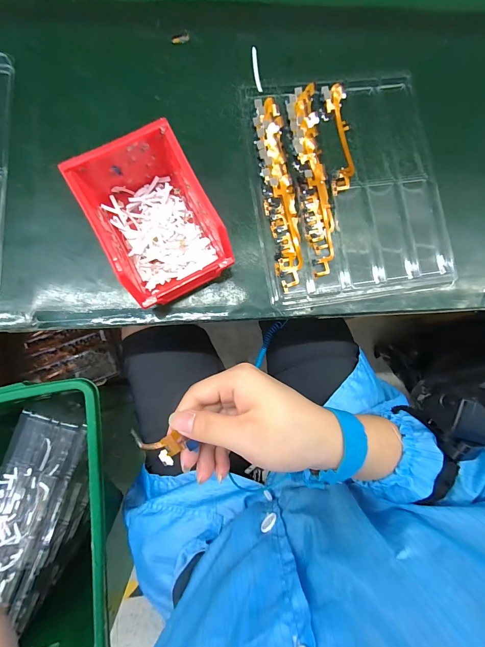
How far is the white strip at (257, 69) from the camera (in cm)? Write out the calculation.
Opposite edges: (252, 46), (259, 93)
Physical size ≈ 5.7 cm
Size in the image = sqrt((259 - 252)^2 + (93 - 46)^2) = 48 px
Focal length ≈ 300 px
Depth = focal length * physical size / size in the image = 300 * 5.7 / 48 = 35.6 cm
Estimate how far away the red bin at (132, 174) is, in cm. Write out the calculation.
Opposite edges: (111, 141), (191, 291)
Physical size ≈ 16.9 cm
Size in the image = sqrt((191 - 111)^2 + (291 - 141)^2) = 170 px
Depth = focal length * physical size / size in the image = 300 * 16.9 / 170 = 29.8 cm
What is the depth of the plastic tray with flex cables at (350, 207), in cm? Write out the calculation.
Opposite edges: (323, 82), (360, 300)
Physical size ≈ 26.1 cm
Size in the image = sqrt((360 - 323)^2 + (300 - 82)^2) = 221 px
Depth = focal length * physical size / size in the image = 300 * 26.1 / 221 = 35.4 cm
